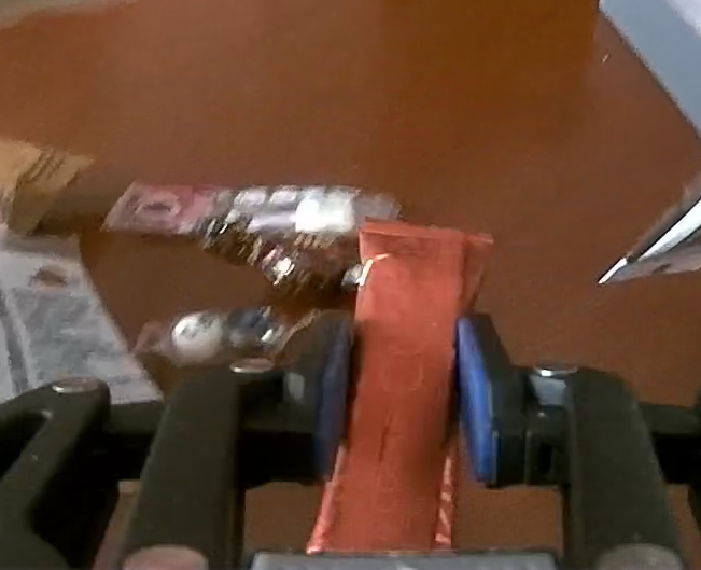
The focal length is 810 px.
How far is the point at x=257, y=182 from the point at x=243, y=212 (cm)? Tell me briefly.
Somewhere around 3.0 centimeters.
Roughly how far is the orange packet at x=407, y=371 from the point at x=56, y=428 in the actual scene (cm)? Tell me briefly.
About 7.4 centimeters, straight-line.
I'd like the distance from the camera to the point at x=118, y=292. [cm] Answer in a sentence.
I'd say 25.3 centimeters.
